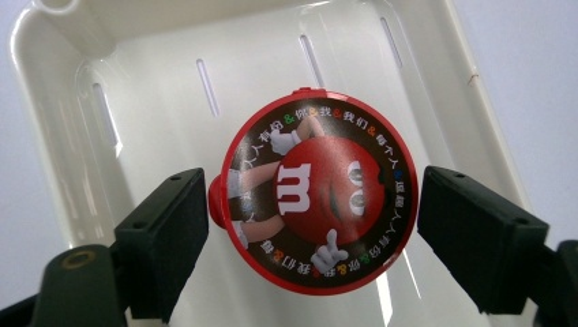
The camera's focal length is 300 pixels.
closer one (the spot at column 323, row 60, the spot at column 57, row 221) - the spot at column 57, row 221
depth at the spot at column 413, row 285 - 7.0 inches
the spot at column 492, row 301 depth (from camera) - 2.7 inches
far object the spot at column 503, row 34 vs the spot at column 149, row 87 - the spot at column 503, row 34
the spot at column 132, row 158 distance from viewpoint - 6.3 inches
